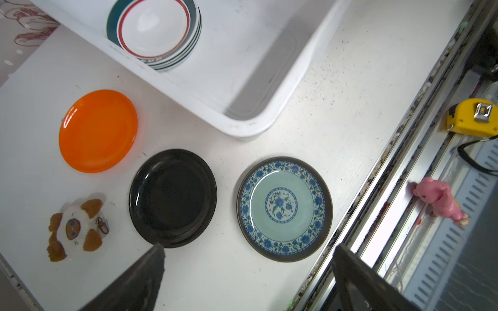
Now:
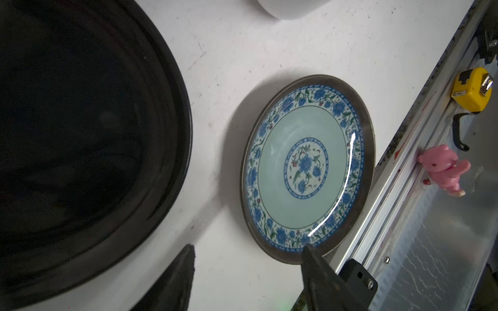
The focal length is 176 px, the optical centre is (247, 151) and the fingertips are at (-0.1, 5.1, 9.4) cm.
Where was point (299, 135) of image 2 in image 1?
[272, 187]
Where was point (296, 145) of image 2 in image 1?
[271, 192]
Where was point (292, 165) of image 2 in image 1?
[270, 203]
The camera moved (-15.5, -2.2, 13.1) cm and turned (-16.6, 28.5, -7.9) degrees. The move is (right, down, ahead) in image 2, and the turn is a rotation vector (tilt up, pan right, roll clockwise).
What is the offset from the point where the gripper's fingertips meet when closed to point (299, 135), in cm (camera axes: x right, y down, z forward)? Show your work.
Same point in image 1: (272, 187)
Lens distortion: small
Without the rotation = (272, 187) rotated by (16.6, -28.5, 7.9) degrees = (180, 132)
Parallax in x = 180 - 299 = -119 px
Pixels from centre = 180 - 247 = -67 px
Depth = (focal length * move right - pixels from centre * move ahead) / parallax = (176 * (-15.5) - (-67) * 13.1) / (-119) = (-2728 - (-877.7)) / (-119) = -1850.3 / (-119) = 15.5 cm
Right of the camera = (x - centre x) * depth / focal length = (299 - 247) * 15.5 / 176 = 4.6 cm
Down from the camera = (y - centre y) * depth / focal length = (135 - 151) * 15.5 / 176 = -1.4 cm
From the fingertips = (right, down, depth) - fingertips = (4.6, -1.4, 15.5) - (-0.1, 5.1, 9.4) = (4.7, -6.5, 6.1) cm
Would closing now pinch that exact spot? no
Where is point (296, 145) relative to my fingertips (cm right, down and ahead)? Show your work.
Same point in image 1: (271, 192)
Lens distortion: small
Without the rotation = (271, 192) rotated by (16.6, -28.5, 7.9) degrees = (178, 137)
Parallax in x = 178 - 296 = -118 px
Pixels from centre = 178 - 247 = -69 px
Depth = (focal length * move right - pixels from centre * move ahead) / parallax = (176 * (-15.5) - (-69) * 13.1) / (-118) = (-2728 - (-903.9)) / (-118) = -1824.1 / (-118) = 15.5 cm
Right of the camera = (x - centre x) * depth / focal length = (296 - 247) * 15.5 / 176 = 4.3 cm
Down from the camera = (y - centre y) * depth / focal length = (145 - 151) * 15.5 / 176 = -0.5 cm
From the fingertips = (right, down, depth) - fingertips = (4.3, -0.5, 15.5) - (-0.1, 5.1, 9.4) = (4.4, -5.6, 6.1) cm
Would closing now pinch that exact spot? no
